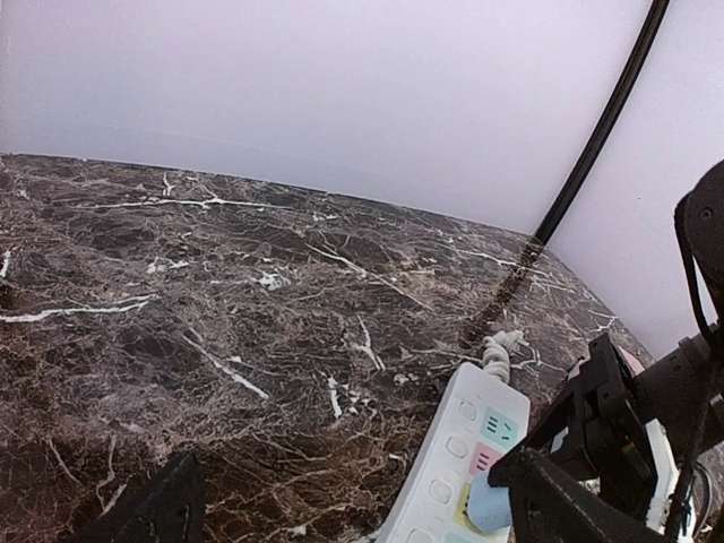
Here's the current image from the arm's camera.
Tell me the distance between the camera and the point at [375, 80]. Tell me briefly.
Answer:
About 0.559m from the camera.
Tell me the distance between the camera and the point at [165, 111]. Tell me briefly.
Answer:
About 0.476m from the camera.
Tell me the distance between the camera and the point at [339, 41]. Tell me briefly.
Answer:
About 0.501m from the camera.
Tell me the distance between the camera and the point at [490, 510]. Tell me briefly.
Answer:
About 0.188m from the camera.
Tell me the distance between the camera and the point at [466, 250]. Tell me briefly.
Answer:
About 0.632m from the camera.
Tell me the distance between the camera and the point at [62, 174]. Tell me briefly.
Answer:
About 0.393m from the camera.
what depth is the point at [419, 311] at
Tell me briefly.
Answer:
Maybe 0.434m.
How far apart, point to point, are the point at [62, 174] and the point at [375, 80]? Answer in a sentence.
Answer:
It comes to 0.474m.
